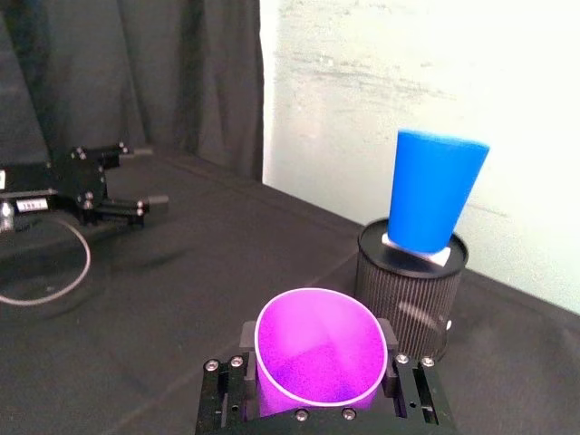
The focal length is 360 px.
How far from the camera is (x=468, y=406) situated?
26.4 cm

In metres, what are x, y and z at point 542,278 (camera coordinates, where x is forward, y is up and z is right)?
(0.639, -0.110, 0.457)

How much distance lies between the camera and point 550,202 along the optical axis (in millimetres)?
591

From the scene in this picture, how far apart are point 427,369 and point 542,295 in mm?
662

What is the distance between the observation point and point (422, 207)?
0.246 meters

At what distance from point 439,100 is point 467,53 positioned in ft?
0.283

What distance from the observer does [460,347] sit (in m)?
0.314

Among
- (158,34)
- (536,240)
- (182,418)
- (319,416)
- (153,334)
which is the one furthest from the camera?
(158,34)

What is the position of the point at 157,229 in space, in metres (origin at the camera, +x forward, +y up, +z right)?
(0.481, -0.016, -0.178)

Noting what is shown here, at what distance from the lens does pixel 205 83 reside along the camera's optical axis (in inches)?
33.32

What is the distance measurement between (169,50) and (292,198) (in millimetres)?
455

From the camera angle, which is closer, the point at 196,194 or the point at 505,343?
the point at 505,343

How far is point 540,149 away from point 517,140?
1.43 inches

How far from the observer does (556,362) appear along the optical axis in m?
0.302

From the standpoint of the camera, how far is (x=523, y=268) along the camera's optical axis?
65.6 centimetres

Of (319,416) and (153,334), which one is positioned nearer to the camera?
(319,416)

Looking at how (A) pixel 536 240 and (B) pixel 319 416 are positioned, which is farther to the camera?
(A) pixel 536 240

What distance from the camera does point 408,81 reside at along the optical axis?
0.685m

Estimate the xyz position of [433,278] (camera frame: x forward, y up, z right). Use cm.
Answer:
(24.4, -4.2, 9.9)

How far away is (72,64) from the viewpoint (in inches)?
26.28

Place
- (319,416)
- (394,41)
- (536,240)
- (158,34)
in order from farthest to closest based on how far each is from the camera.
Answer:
(158,34), (394,41), (536,240), (319,416)

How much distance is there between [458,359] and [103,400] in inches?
11.18

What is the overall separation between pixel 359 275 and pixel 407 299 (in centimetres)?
4.6
